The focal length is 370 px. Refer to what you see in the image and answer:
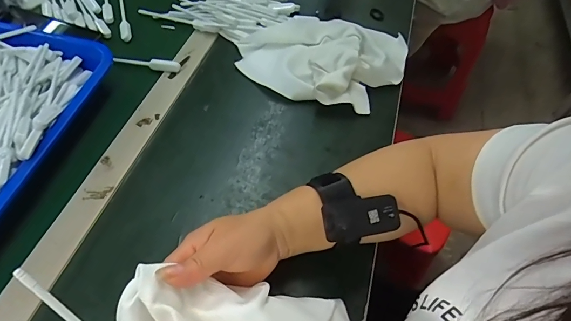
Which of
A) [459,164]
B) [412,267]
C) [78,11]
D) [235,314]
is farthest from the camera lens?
[412,267]

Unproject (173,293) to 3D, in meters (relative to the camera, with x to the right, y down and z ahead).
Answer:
(-0.084, 0.100, 0.276)

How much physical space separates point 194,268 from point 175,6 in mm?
476

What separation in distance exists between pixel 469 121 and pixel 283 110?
4.759ft

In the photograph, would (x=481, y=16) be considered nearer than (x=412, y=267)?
No

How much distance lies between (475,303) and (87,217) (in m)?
0.38

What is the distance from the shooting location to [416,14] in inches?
44.73

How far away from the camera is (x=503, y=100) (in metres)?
1.66

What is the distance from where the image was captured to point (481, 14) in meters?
1.20

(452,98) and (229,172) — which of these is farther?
(452,98)

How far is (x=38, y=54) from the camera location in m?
0.49

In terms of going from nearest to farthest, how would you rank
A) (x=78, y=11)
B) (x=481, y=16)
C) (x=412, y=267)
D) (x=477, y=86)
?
(x=78, y=11) → (x=412, y=267) → (x=481, y=16) → (x=477, y=86)

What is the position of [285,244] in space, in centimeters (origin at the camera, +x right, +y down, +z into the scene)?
(0.0, 7.7, 33.8)

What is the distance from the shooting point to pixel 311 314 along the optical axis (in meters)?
0.32

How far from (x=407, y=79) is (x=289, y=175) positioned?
118.8 cm

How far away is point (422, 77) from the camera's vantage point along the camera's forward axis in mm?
1514

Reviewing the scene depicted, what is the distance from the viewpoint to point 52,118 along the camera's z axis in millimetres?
417

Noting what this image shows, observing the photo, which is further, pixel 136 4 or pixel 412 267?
pixel 412 267

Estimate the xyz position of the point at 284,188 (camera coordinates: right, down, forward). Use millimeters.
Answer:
(-2, 33, 439)

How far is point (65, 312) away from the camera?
0.773ft

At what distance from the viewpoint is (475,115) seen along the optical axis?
1.68 meters

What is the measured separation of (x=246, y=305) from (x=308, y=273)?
94 mm

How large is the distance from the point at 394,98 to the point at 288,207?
0.28 metres
